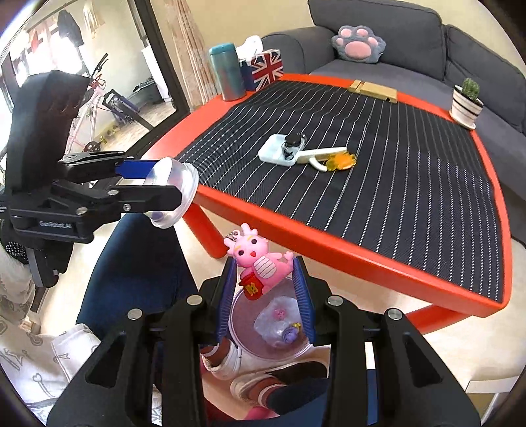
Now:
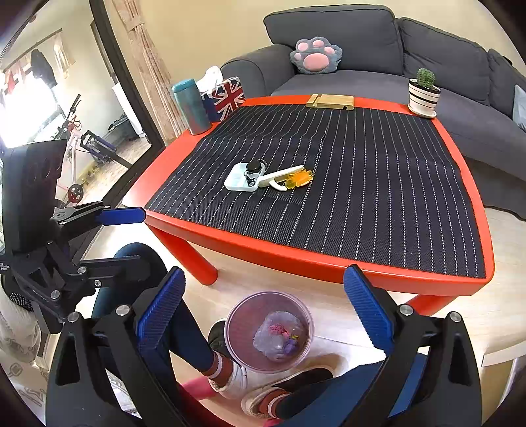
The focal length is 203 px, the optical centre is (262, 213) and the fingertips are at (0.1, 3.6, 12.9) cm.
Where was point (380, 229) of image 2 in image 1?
[418, 231]
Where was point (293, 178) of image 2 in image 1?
[335, 160]
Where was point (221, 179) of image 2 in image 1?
[254, 148]
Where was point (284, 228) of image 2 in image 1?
[321, 211]
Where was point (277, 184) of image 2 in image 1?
[318, 162]
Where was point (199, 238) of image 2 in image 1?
[222, 208]
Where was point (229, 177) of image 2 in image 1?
[264, 147]
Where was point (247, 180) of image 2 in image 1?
[284, 153]
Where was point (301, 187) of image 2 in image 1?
[342, 170]
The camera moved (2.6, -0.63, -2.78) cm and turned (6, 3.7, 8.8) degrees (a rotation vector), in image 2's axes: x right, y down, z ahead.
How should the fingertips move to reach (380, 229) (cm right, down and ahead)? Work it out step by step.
In image 1: (418, 231)
Lens distortion: too large to triangulate
Estimated depth ≈ 21.9 cm
Right of the camera ≈ 14.4 cm
Down from the camera ≈ 2.0 cm
From the fingertips = (right, down, depth) - fingertips = (14.4, 2.0, 21.9) - (0.1, 3.6, 12.9) = (14.3, -1.6, 9.0) cm
Would the fingertips close on that exact spot? no
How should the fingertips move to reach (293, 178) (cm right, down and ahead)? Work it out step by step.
In image 1: (335, 160)
Lens distortion: too large to triangulate
Estimated depth ≈ 29.3 cm
Right of the camera = (x - centre x) * depth / focal length = (293 - 262) * 29.3 / 203 = 4.5 cm
Down from the camera = (y - centre y) * depth / focal length = (178 - 213) * 29.3 / 203 = -5.1 cm
From the fingertips = (right, down, depth) - fingertips = (4.5, -5.1, 29.3) - (0.1, 3.6, 12.9) = (4.4, -8.7, 16.4) cm
Would the fingertips close on that exact spot? no
